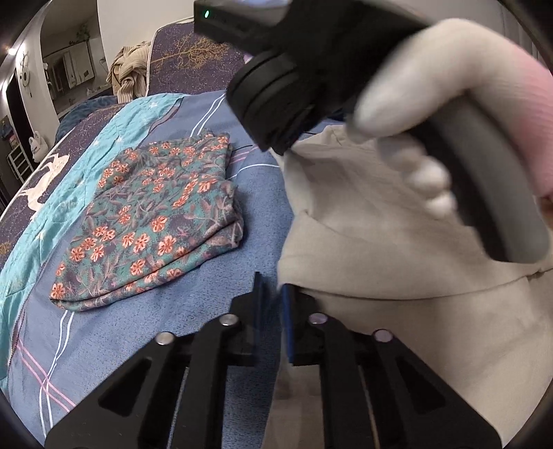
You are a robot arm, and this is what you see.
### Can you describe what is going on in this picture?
A gloved hand holds a dark device on the right, while black gripper fingers reach in from the bottom toward a piece of beige fabric. A folded floral cloth lies nearby on a blue cover, and part of a room can be seen in the background.

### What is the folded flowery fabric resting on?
The folded flowery fabric is resting on a blue cover with thin lines on it.

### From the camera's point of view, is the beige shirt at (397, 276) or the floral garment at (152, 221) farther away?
The floral garment.

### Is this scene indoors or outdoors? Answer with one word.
Indoors

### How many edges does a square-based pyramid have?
A square-based pyramid has eight edges.

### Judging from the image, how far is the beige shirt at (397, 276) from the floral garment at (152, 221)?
19.7 centimetres.

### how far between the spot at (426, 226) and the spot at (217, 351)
15.4 centimetres.

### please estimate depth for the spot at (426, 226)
12.9 centimetres.

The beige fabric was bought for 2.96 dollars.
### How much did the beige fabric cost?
2.96 dollars

